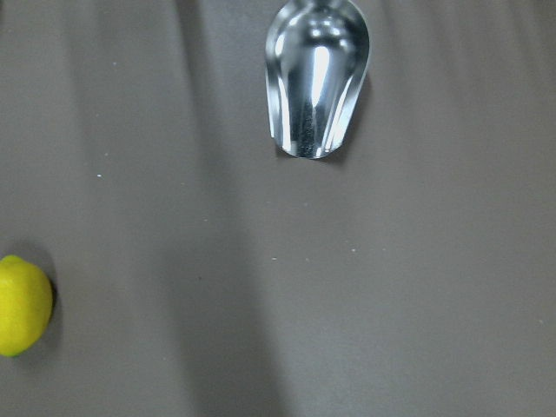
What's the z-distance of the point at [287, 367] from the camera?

39.3cm

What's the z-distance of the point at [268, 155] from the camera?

40.8cm

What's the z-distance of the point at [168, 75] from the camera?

41.8cm

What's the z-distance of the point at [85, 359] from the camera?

40.5cm

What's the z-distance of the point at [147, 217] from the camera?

41.0cm

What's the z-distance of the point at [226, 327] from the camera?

39.9cm

